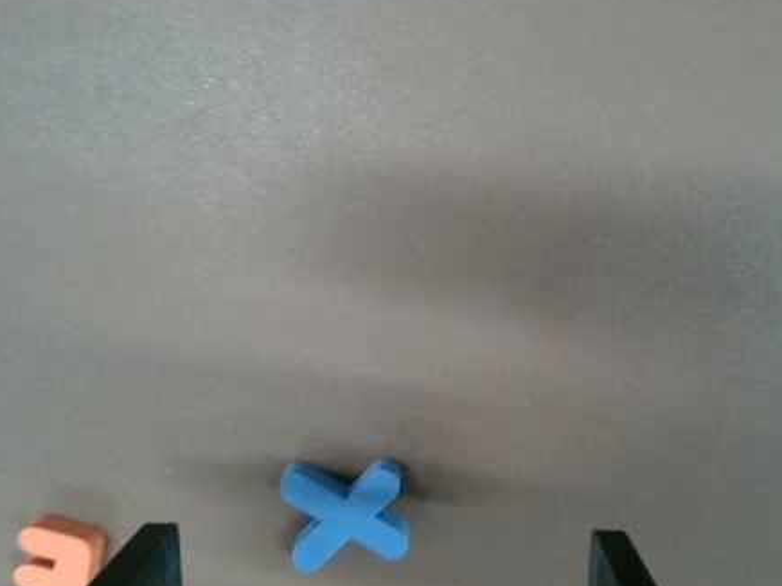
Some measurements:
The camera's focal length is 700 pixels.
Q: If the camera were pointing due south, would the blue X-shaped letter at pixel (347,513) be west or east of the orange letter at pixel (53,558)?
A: West.
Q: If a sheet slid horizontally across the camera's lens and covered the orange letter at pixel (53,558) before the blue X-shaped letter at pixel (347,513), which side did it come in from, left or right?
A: Left.
